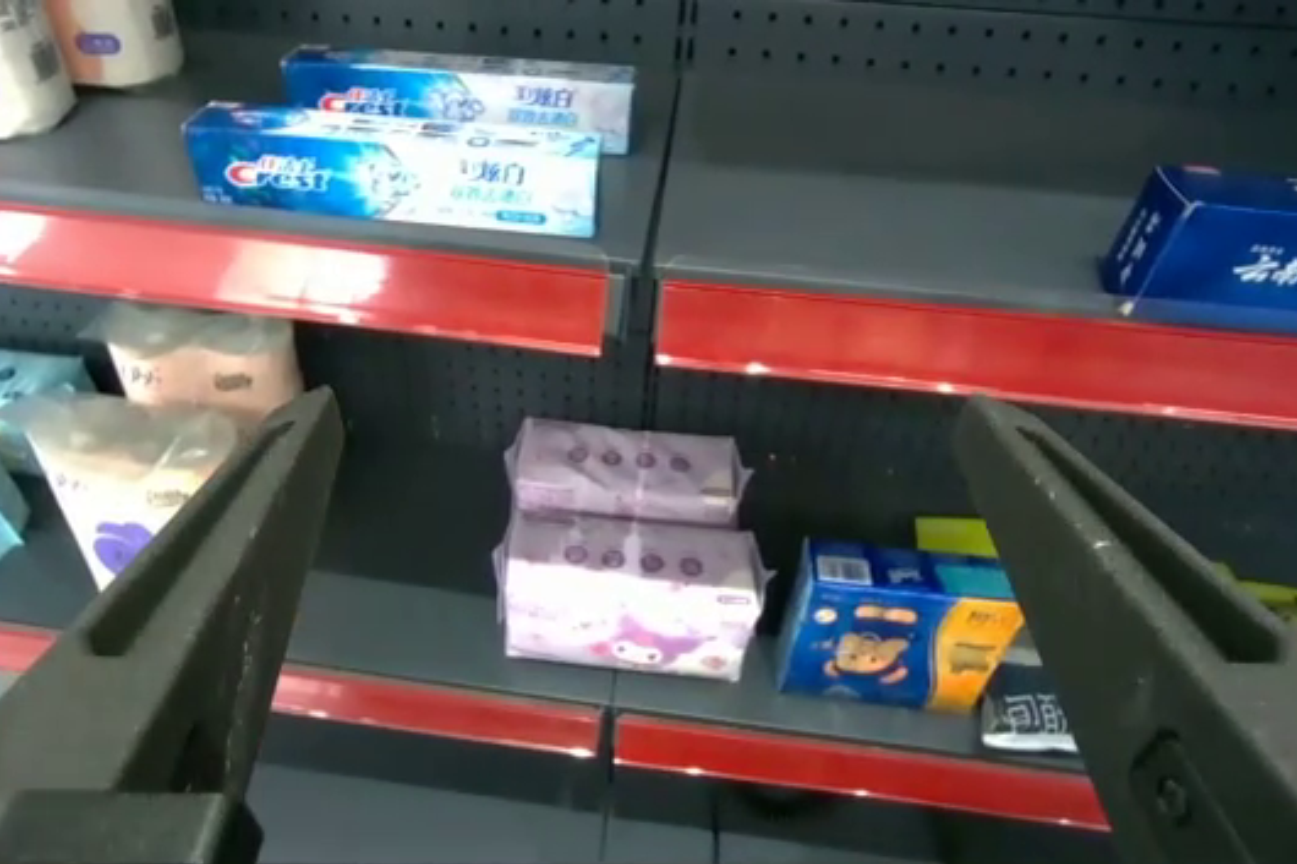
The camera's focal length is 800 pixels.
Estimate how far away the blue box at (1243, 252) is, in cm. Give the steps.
Real span ≈ 6.3 cm
Edge pixels: (1237, 326), (1250, 177)
Span in the image = sqrt((1250 - 1237)^2 + (326 - 177)^2) = 150 px
Depth = focal length * real span / span in the image = 800 * 6.3 / 150 = 33.6 cm
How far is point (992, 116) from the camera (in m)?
0.527
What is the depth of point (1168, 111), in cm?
54.3
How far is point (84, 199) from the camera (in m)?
0.388
